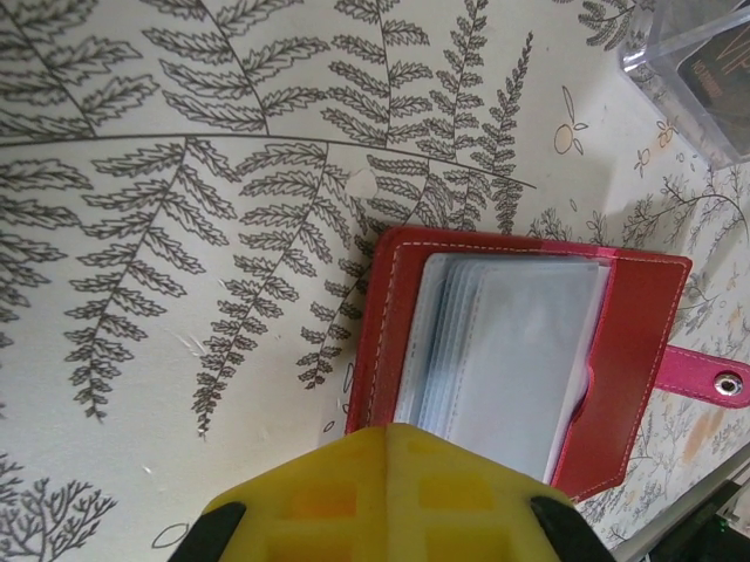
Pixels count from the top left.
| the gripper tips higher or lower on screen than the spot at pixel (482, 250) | lower |
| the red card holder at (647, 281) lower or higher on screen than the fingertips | higher |
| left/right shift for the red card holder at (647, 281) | right by 0.096 m |
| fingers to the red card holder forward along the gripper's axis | 0.079 m |
